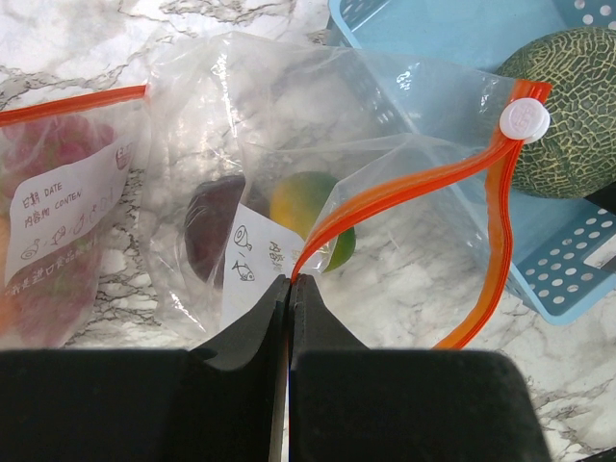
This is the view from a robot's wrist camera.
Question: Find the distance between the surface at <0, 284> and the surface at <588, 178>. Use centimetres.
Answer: 36.7

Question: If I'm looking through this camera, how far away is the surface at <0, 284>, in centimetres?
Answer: 19.8

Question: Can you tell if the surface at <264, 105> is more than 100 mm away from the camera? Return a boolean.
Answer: True

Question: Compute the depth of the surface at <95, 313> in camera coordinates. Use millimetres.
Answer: 323

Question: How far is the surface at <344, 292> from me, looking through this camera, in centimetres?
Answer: 34.8

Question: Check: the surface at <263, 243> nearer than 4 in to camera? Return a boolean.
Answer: False

